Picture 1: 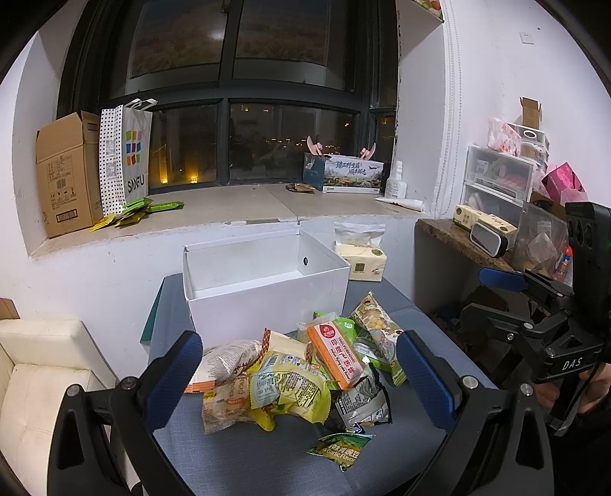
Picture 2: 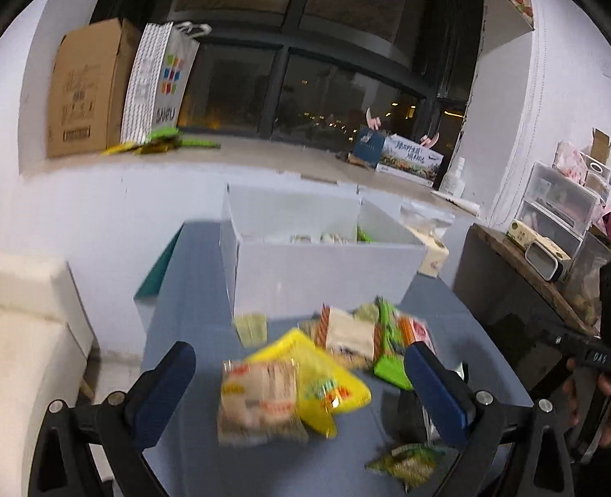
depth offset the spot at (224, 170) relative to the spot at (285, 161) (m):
-0.154
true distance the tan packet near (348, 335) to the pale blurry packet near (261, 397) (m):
0.127
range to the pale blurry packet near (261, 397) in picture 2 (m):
0.194
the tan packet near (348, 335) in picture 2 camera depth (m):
0.280
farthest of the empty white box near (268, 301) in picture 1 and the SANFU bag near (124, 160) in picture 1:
SANFU bag
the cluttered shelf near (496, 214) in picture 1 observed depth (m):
0.668
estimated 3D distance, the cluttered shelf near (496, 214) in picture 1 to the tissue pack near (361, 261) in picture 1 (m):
0.657
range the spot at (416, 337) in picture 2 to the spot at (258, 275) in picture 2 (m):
0.219
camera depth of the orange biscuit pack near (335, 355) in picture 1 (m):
0.337
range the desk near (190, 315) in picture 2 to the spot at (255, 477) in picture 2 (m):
0.211
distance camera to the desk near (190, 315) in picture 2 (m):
0.295
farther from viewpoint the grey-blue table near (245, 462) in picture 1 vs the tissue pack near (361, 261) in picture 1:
tissue pack
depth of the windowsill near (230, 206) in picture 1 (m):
0.702
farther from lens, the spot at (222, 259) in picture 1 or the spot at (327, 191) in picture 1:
spot at (327, 191) in picture 1
